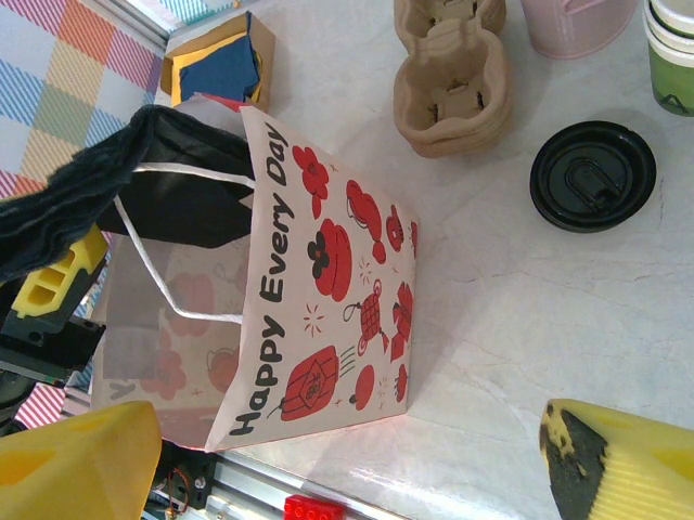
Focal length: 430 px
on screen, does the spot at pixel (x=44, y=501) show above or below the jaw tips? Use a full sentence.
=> The spot at pixel (x=44, y=501) appears below the jaw tips in the picture.
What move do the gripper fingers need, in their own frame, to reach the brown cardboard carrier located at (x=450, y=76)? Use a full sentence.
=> My fingers reach the brown cardboard carrier located at (x=450, y=76) once I move 106 millimetres right, 51 millimetres up and 400 millimetres forward.
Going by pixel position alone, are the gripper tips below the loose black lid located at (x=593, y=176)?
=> Yes.
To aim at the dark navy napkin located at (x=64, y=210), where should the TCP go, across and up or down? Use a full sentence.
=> Getting the TCP in line with the dark navy napkin located at (x=64, y=210) takes 112 millimetres left and 16 millimetres up.
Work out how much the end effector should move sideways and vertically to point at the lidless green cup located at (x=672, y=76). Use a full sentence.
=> Getting the TCP in line with the lidless green cup located at (x=672, y=76) takes 234 millimetres right and 58 millimetres up.
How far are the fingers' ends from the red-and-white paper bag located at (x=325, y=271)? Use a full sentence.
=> From the end effector fingertips to the red-and-white paper bag located at (x=325, y=271) it is 193 millimetres.
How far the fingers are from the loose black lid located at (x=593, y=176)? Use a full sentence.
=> From the fingertips, the distance to the loose black lid located at (x=593, y=176) comes to 359 millimetres.
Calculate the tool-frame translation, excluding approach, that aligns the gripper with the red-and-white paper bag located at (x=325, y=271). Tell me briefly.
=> Go 13 millimetres left and 58 millimetres down.
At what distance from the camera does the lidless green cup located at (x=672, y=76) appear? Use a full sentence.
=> The camera sees the lidless green cup located at (x=672, y=76) at a depth of 302 millimetres.
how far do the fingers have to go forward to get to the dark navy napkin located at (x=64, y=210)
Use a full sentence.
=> Projected onto the approach axis, the distance from the fingertips to the dark navy napkin located at (x=64, y=210) comes to 91 millimetres.
